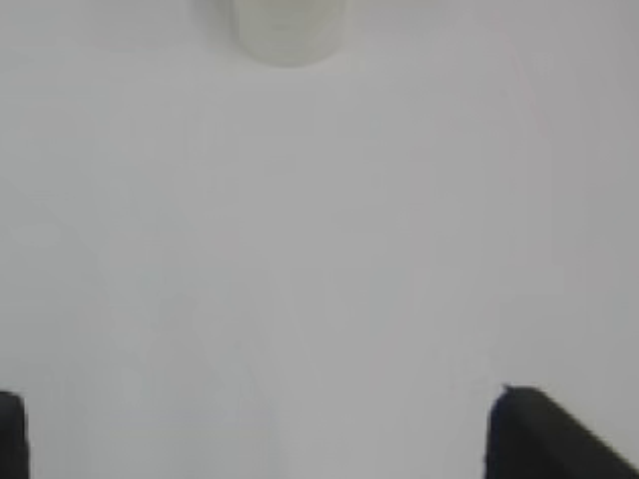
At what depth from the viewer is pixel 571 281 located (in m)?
0.427

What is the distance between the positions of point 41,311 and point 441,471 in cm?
17.0

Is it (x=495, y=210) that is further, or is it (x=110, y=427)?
(x=495, y=210)

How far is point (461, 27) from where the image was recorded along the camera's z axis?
511mm

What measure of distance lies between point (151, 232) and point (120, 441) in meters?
0.096

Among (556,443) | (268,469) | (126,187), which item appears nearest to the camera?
(556,443)

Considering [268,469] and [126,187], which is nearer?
[268,469]

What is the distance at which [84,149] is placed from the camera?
0.455 metres

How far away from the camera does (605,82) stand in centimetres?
49.3

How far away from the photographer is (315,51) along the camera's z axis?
0.485 meters

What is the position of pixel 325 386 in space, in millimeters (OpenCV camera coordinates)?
(2, 57, 393)

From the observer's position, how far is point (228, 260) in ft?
1.390

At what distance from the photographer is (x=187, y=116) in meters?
0.469

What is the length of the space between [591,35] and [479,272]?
15.9cm

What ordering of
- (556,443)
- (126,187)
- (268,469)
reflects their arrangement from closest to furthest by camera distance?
(556,443) < (268,469) < (126,187)

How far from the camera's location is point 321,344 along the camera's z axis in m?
0.404

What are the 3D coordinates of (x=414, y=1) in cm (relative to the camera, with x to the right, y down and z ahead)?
(4.9, -12.4, 52.1)

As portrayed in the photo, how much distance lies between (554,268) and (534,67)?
117mm

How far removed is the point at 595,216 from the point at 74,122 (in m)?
0.240

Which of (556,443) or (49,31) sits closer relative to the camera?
(556,443)

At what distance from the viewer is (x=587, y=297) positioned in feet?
1.386

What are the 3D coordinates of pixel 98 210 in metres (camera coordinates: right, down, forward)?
(-0.098, -0.013, 0.435)
